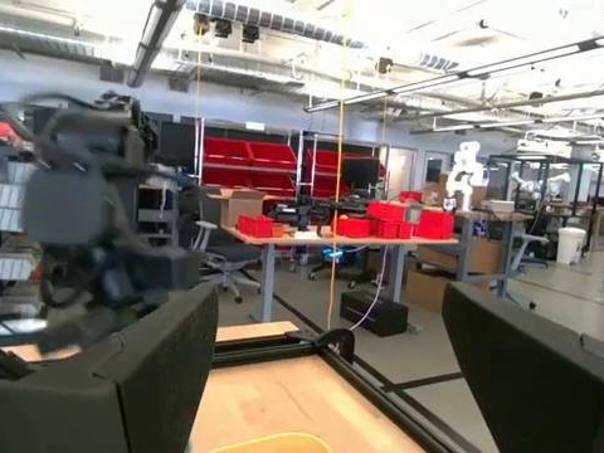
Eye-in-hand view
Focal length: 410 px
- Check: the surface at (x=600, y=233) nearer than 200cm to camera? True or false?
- False.
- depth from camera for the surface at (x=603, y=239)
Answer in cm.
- 521.0cm.
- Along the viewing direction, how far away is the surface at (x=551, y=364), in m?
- 0.068m.
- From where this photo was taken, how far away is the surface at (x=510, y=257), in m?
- 3.900m.
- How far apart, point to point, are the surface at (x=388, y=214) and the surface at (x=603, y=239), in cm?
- 381.9cm.
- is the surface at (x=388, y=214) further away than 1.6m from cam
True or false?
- True.
